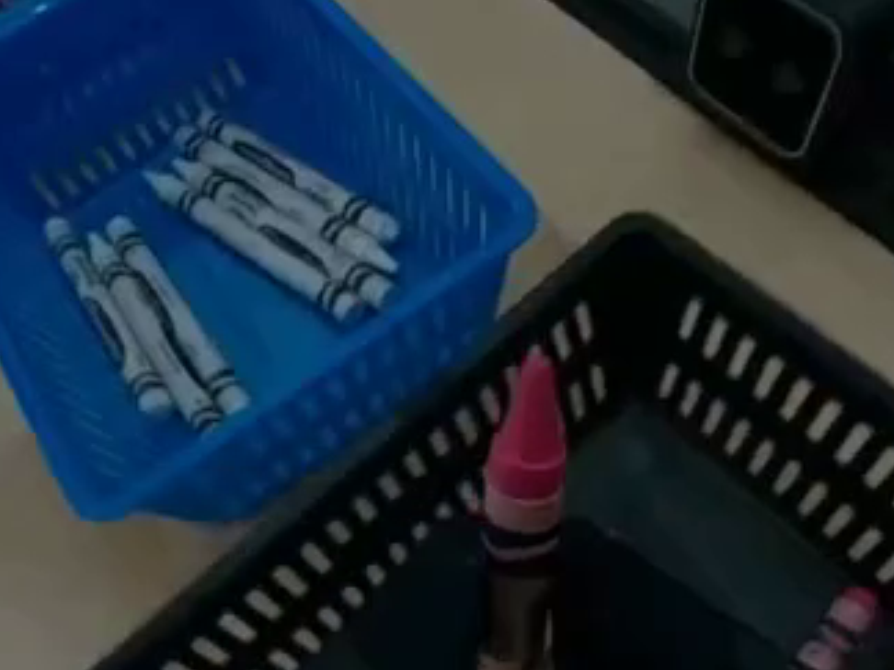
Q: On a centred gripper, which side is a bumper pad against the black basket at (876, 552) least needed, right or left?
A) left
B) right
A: A
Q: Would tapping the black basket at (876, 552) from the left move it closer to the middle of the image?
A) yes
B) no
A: B
